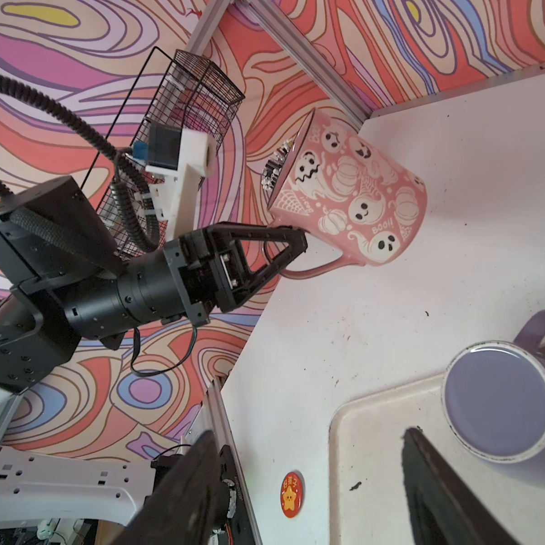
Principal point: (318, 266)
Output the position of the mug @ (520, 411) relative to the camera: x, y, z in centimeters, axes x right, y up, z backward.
(13.6, -8.2, -19.1)
